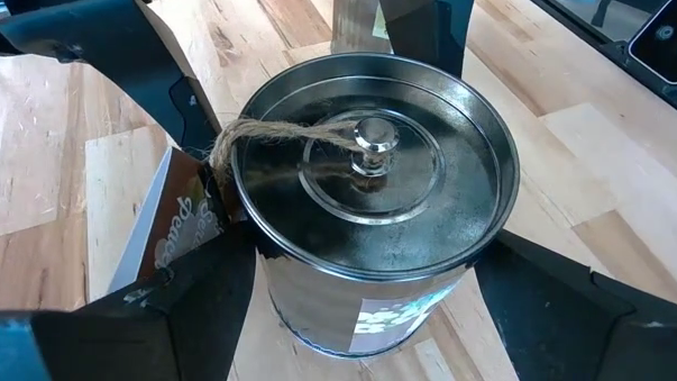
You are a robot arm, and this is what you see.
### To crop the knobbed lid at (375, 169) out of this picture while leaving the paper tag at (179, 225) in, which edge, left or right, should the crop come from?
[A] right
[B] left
A

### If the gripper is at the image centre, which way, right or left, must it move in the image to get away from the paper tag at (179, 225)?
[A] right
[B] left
A

